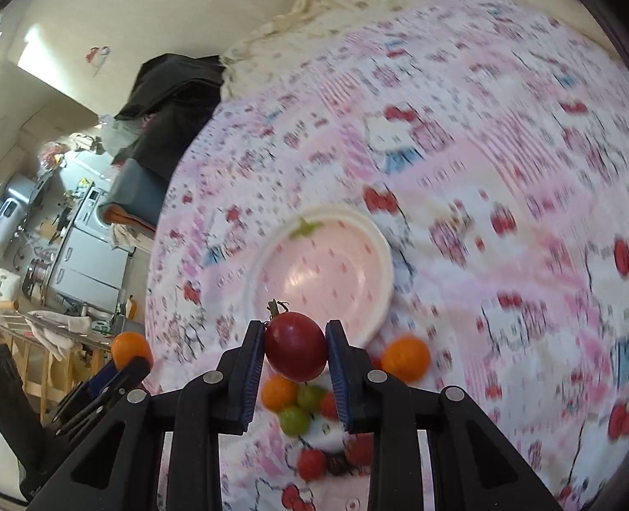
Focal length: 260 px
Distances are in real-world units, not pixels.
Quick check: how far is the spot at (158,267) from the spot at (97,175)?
The distance is about 288.6cm.
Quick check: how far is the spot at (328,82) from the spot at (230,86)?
The distance is about 62.5cm.
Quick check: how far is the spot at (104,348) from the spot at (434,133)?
The distance is about 177.3cm.
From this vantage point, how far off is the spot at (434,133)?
It's 27.8cm away.
